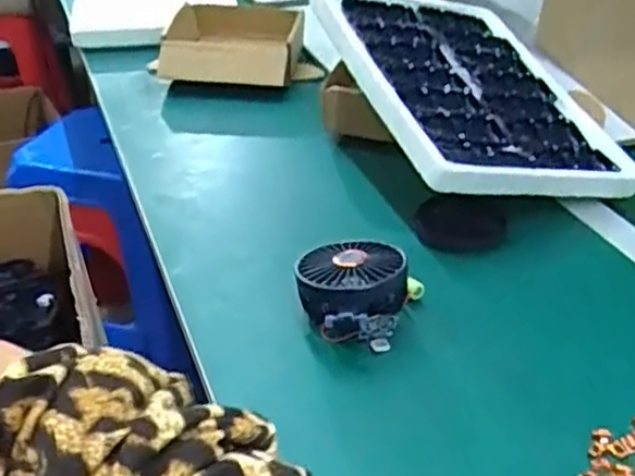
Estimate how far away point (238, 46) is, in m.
0.980
